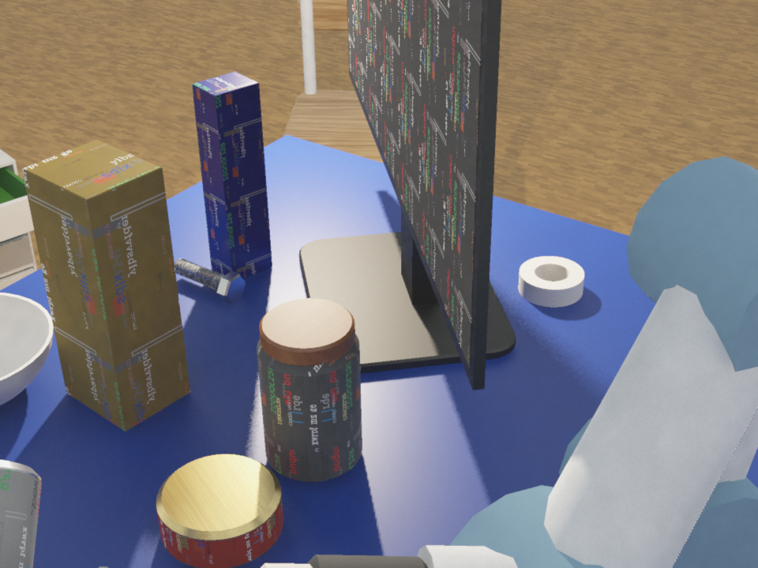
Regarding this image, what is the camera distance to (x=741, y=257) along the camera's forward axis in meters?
0.538

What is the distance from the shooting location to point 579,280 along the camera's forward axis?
1.030m

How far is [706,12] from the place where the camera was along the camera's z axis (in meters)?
4.556

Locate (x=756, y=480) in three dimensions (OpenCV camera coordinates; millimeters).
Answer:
(275, 143, 826)

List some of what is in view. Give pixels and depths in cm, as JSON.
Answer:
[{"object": "box", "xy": [110, 280], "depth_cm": 81.7}]

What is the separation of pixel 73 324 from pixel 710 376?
50.8 cm

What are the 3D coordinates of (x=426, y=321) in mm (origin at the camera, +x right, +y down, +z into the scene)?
(42, 33, 992)

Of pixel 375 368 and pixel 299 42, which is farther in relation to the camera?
pixel 299 42

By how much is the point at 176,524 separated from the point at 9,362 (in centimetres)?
29.0

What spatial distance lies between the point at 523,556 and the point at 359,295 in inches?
20.10

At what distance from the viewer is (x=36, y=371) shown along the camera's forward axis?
89.8 cm

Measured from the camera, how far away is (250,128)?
1009 millimetres

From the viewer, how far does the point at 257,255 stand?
1075 mm

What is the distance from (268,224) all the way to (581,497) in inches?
22.97

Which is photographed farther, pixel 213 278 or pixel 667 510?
pixel 213 278

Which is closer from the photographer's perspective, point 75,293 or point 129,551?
point 129,551

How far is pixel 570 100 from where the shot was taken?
379.6 cm

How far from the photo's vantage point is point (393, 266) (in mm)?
1073
